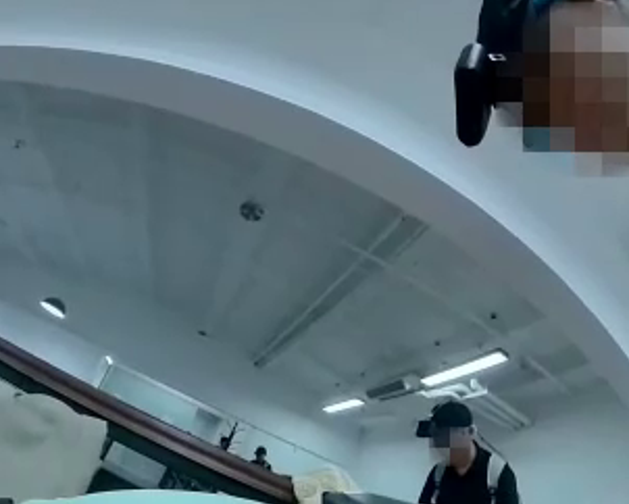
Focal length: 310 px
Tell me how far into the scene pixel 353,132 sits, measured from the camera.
1232mm
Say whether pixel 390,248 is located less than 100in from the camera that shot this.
No
